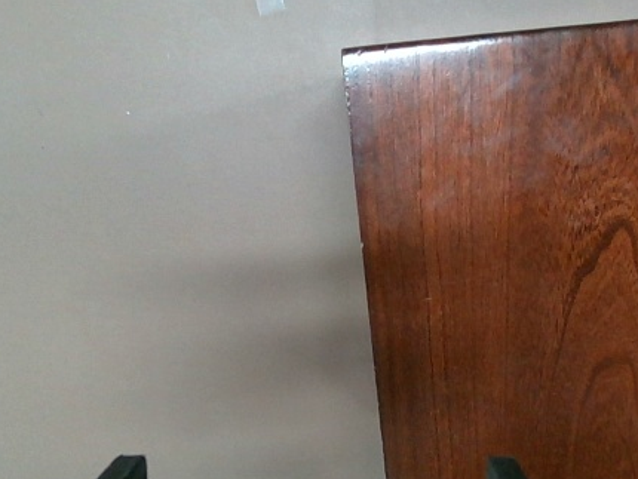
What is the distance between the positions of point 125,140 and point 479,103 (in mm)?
352

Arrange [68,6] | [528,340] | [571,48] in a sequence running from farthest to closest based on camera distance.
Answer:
[68,6], [528,340], [571,48]

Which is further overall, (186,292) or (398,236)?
(186,292)

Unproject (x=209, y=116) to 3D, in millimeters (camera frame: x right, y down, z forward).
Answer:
(-100, -114, 540)

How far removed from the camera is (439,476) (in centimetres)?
37.5

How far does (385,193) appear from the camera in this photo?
0.34 meters

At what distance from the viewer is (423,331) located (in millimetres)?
354

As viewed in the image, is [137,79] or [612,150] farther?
[137,79]

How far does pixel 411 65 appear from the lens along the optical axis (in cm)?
32.4

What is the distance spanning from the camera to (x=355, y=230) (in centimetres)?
55.6

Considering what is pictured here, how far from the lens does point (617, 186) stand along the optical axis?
33.1 cm

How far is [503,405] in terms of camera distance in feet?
1.19

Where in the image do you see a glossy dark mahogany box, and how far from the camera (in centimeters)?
[571,276], 34.4 centimeters

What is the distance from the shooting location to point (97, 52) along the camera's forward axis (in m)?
0.53

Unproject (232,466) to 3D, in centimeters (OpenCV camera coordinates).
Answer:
(-9.2, 24.1, 61.0)

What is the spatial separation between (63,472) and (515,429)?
490mm

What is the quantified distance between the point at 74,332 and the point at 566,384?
1.523 ft

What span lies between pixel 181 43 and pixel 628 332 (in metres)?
0.43
